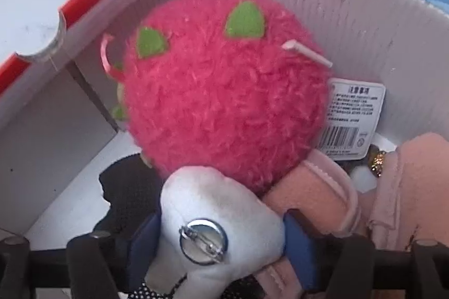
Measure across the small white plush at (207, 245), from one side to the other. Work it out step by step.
Actual size ≈ 3.9 cm
Edges: (160, 203), (242, 277)
Apparent size = sqrt((242 - 160)^2 + (277 - 203)^2) = 110 px
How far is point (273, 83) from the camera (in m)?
0.140
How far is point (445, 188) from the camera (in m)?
0.146
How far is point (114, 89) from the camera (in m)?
0.213
